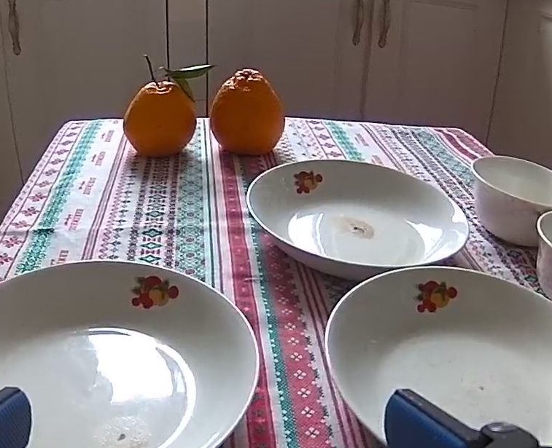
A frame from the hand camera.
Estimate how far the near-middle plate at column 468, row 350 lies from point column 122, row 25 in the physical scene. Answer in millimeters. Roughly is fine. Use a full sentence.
distance from point column 122, row 25 to the near-middle plate at column 468, row 350 is roughly 1026 millimeters

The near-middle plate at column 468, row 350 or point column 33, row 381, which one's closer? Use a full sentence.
In the comparison between point column 33, row 381 and the near-middle plate at column 468, row 350, the closer to the camera is point column 33, row 381.

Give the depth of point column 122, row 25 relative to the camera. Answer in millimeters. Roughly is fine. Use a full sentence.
From where the picture was taken, point column 122, row 25 is about 1091 millimeters away.

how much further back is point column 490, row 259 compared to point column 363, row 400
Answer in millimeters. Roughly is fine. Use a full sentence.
Taking point column 363, row 400 as the reference, point column 490, row 259 is farther away by 167 millimeters.

